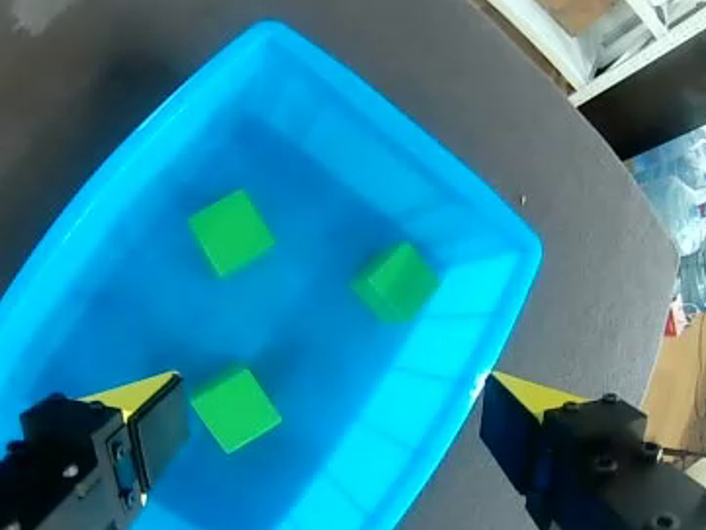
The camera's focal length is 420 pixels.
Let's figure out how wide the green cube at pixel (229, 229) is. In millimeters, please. roughly 28 mm
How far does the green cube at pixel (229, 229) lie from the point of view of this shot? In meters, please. roughly 0.173 m
